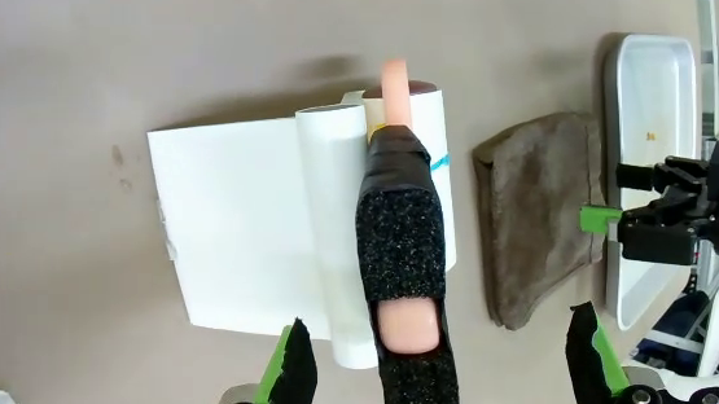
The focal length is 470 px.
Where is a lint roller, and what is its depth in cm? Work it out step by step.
Location: (400, 249)
Edges: (357, 256), (445, 248)
Apparent size = sqrt((445 - 357)^2 + (256 - 248)^2) = 88 px
Real size: about 2.1 cm
Depth = focal length * real size / apparent size = 470 * 2.1 / 88 = 11.2 cm
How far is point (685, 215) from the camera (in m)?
0.319
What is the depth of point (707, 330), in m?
1.558
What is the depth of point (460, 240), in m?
0.350
